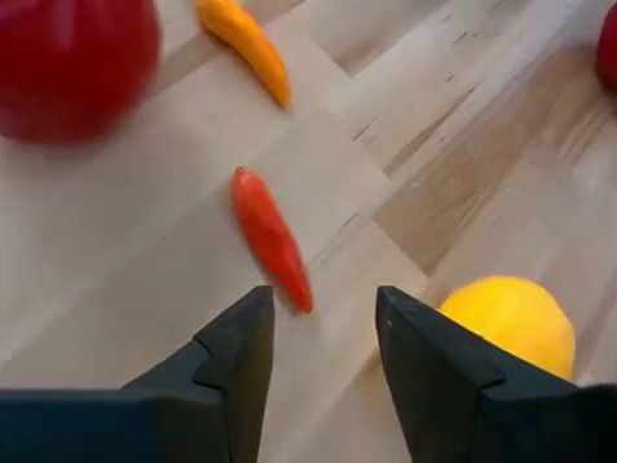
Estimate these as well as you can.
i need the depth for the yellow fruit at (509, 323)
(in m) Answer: Roughly 0.141 m.
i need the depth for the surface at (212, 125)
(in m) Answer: Roughly 0.167 m.
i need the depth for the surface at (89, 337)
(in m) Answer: Roughly 0.132 m.
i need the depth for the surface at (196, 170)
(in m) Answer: Roughly 0.160 m.
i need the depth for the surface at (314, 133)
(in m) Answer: Roughly 0.184 m.
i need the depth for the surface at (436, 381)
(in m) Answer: Roughly 0.072 m.
